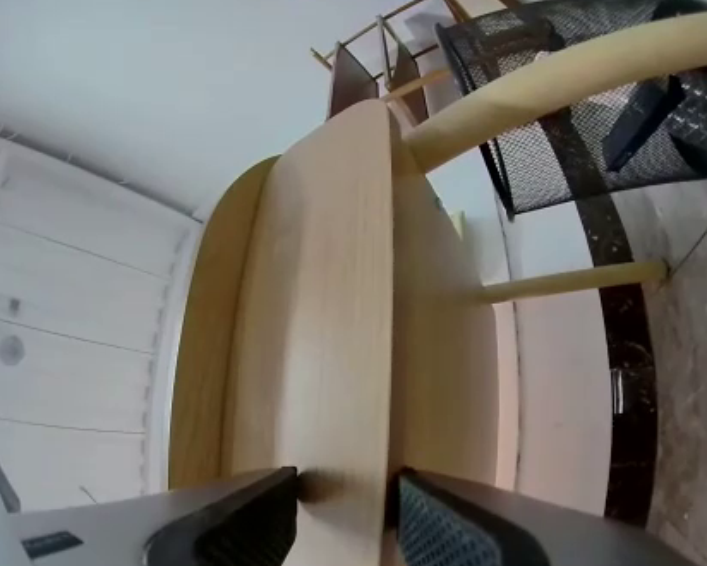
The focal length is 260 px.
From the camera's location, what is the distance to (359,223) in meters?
0.124

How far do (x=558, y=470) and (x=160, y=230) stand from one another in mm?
3176

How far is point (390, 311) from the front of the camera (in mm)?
102

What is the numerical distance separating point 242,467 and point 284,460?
0.031 m

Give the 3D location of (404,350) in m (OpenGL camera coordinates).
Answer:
(0.021, -0.028, -0.103)

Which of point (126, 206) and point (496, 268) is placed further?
point (126, 206)

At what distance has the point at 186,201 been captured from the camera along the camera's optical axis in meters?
2.243

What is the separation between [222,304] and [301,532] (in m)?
0.129

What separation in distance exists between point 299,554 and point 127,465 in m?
2.734

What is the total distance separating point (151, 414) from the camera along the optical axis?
1630mm

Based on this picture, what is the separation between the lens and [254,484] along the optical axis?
0.068m

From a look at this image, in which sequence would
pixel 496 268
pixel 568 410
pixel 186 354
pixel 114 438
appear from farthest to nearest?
1. pixel 114 438
2. pixel 496 268
3. pixel 568 410
4. pixel 186 354

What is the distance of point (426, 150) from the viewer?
0.180 m

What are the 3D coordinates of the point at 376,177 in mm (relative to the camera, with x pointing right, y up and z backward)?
(11, 53, -130)

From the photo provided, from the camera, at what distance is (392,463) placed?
82 millimetres

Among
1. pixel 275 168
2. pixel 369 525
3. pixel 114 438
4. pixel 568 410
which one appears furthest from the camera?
pixel 114 438

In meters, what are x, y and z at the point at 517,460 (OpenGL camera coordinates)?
(0.352, -0.353, -0.405)

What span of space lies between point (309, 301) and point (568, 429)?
0.588 meters

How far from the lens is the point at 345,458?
86 millimetres

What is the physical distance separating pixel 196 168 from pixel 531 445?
2555 millimetres

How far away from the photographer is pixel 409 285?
0.383 ft

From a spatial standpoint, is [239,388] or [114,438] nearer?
[239,388]

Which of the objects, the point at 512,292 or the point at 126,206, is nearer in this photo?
the point at 512,292
